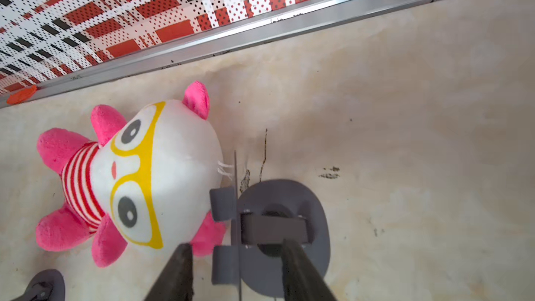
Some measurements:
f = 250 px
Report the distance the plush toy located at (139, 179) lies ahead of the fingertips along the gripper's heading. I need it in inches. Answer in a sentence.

The approach-axis offset between the TCP and the plush toy located at (139, 179) is 3.3 in.

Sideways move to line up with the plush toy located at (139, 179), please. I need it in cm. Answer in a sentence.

Lining my fingers up with the plush toy located at (139, 179) takes a sideways move of 7.0 cm left.

